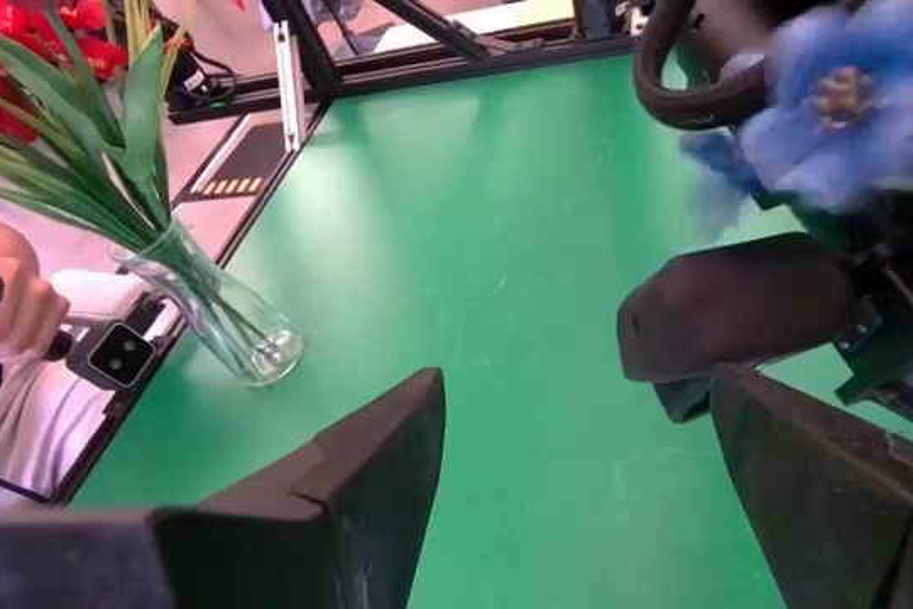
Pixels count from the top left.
Q: How far away along the pointing direction is the blue flower seen at x=868, y=109 from the gripper fingertips? [cm] Round it.
A: 3
Q: how much to move the arm left or right and up or down so it lines up with the blue flower seen at x=868, y=109
[cm] Round it. Use signs: + is left and down.
A: (-6, -5)
Q: How far forward must the end effector still travel before its fingertips draw level with the vase seen at x=244, y=330? [cm] Round it.
A: 29
